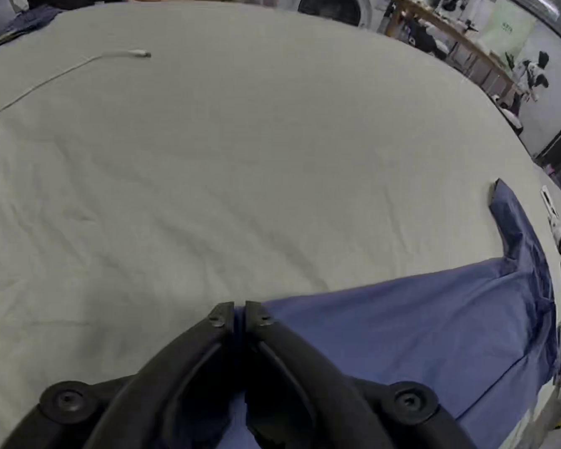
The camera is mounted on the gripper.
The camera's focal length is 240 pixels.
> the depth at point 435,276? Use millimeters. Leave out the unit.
209
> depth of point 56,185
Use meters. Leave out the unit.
0.144
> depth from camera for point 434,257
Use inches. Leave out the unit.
9.2
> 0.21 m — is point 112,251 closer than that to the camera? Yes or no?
Yes.
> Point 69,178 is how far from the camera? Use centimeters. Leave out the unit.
15.0
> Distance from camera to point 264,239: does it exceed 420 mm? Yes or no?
No.
